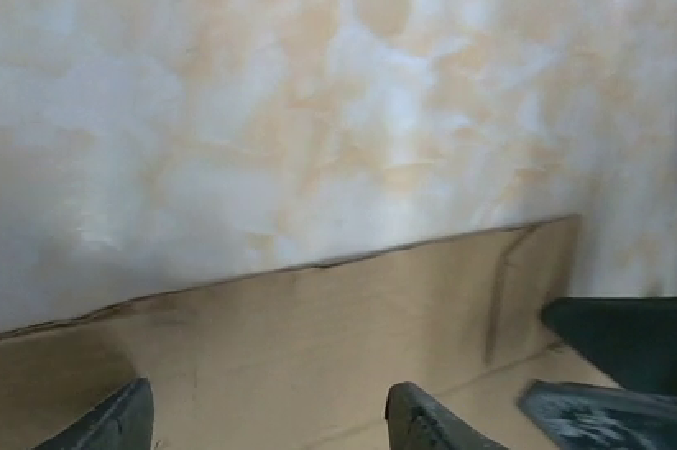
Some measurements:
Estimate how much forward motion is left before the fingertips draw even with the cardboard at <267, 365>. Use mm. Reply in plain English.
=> Along the gripper's pointing direction, the cardboard at <267, 365> lies ahead of the fingertips by 27 mm.
